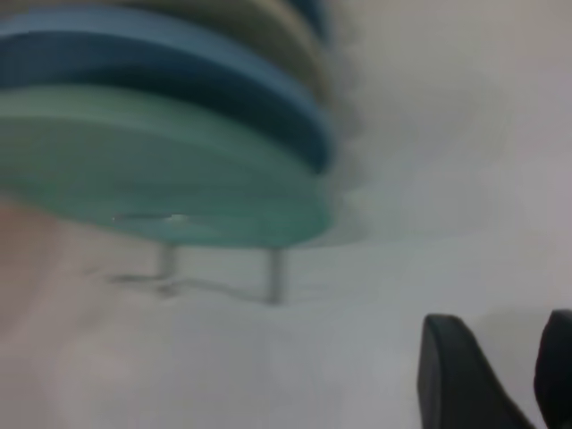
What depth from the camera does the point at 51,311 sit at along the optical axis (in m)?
0.431

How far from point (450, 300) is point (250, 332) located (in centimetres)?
13.7

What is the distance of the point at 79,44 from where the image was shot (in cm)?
22.2

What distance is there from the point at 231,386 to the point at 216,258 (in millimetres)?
91

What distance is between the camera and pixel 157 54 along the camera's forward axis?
21.8 cm

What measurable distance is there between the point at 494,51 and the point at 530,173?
3.67 inches

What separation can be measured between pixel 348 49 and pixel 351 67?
1.6cm

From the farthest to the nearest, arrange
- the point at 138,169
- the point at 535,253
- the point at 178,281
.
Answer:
the point at 178,281 → the point at 535,253 → the point at 138,169

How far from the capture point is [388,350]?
0.356 metres

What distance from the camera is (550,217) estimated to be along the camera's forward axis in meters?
0.349

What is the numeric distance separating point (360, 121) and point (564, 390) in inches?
11.93

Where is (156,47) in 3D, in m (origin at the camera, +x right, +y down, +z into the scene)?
(-0.049, -0.068, 0.216)

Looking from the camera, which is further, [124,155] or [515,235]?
[515,235]

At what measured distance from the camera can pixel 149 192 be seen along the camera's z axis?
11.63 inches

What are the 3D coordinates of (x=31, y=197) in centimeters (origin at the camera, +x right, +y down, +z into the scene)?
(-14.6, -1.3, 32.0)

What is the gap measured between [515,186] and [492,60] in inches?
3.68

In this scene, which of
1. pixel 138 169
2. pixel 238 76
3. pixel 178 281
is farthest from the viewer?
pixel 178 281

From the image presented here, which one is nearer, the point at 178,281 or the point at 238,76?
the point at 238,76

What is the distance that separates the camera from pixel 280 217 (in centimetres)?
31.4

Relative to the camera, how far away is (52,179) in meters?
0.288

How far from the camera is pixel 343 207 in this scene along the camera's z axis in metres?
0.387

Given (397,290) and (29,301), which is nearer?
(397,290)

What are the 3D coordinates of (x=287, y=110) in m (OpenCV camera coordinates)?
(0.003, -0.051, 0.256)
